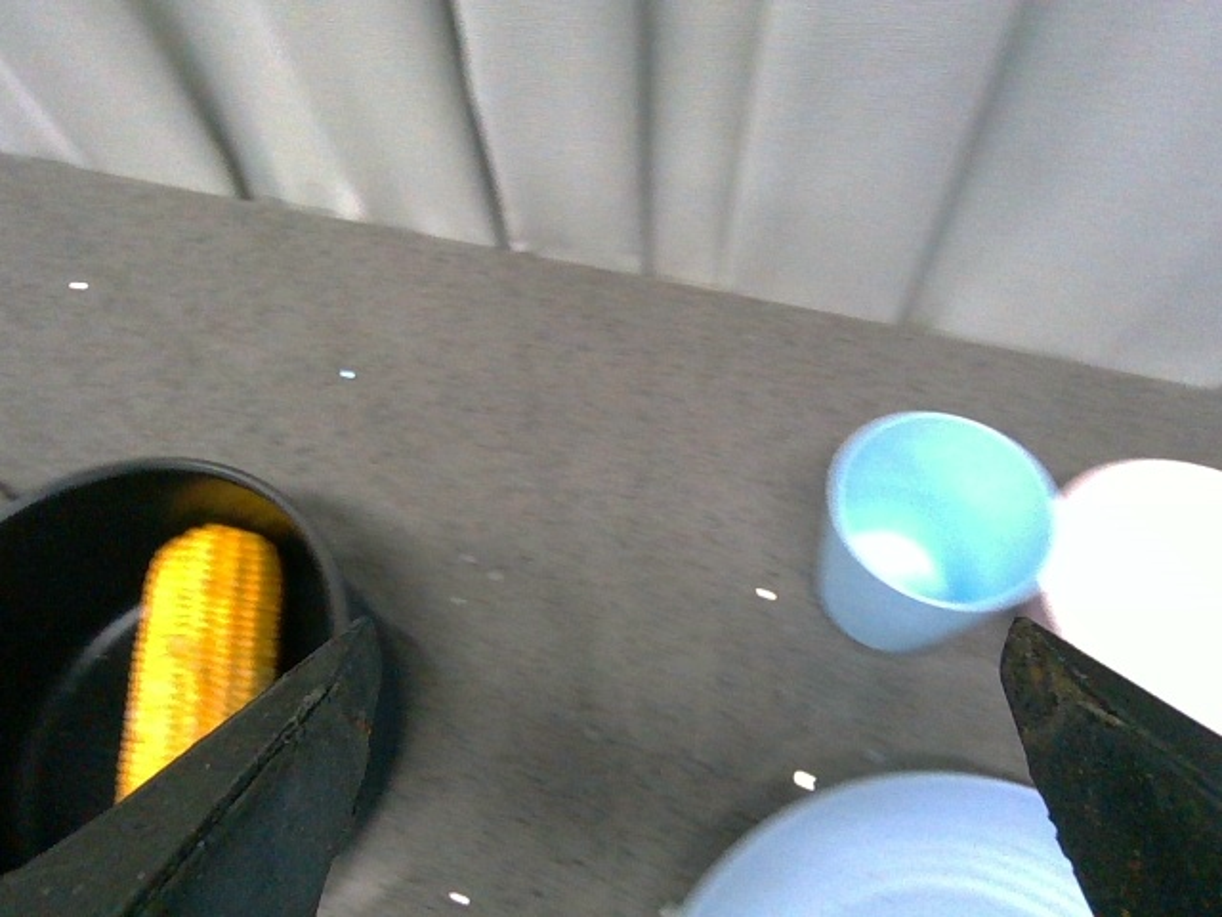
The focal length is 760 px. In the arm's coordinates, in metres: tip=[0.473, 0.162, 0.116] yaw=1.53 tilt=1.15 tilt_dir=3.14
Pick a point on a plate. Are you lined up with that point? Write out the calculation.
Plate: pixel (898, 845)
Spot straight below the gripper: (674, 877)
Gap right in the picture ≈ 0.078 m
Gap up in the picture ≈ 0.007 m
Picture right, in the arm's axes = (cos(yaw), sin(yaw)) = (cos(1.53), sin(1.53)) = (0.041, 0.999)
Picture up, in the arm's axes = (-sin(yaw), cos(yaw)) = (-0.999, 0.041)
Move = gap right × picture right + gap up × picture up = 0.078 × (0.041, 0.999) + 0.007 × (-0.999, 0.041) = (-0.004, 0.078) m
Goal = tip + move = (0.473, 0.162) + (-0.004, 0.078) = (0.469, 0.240) m
Length of the move = √((-0.004)² + 0.078²) = 0.078 m
Lined up (within 0.02 m)? 0.078 ≥ 0.02, so no
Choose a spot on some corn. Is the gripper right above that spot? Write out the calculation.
Corn: pixel (210, 619)
Spot straight below the gripper: (674, 877)
Gap right in the picture ≈ -0.175 m
Gap up in the picture ≈ 0.079 m
Picture right, in the arm's axes = (cos(yaw), sin(yaw)) = (cos(1.53), sin(1.53)) = (0.041, 0.999)
Picture up, in the arm's axes = (-sin(yaw), cos(yaw)) = (-0.999, 0.041)
Move = gap right × picture right + gap up × picture up = -0.175 × (0.041, 0.999) + 0.079 × (-0.999, 0.041) = (-0.086, -0.172) m
Goal = tip + move = (0.473, 0.162) + (-0.086, -0.172) = (0.387, -0.010) m
Length of the move = √((-0.086)² + (-0.172)²) = 0.192 m
Lined up (within 0.02 m)? 0.192 ≥ 0.02, so no
